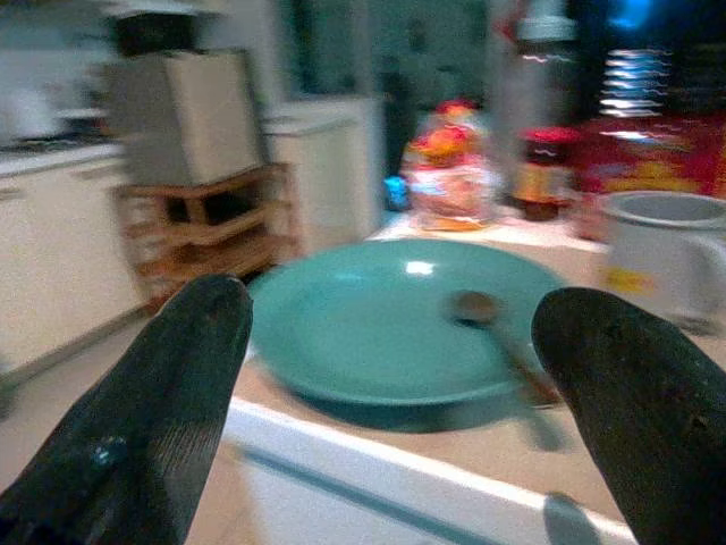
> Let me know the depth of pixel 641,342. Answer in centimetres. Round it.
7
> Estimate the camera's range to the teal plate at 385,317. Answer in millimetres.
341
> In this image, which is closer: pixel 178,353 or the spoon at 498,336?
pixel 178,353
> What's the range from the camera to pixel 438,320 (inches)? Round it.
13
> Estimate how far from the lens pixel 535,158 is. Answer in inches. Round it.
20
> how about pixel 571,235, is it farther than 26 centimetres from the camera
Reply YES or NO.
YES.
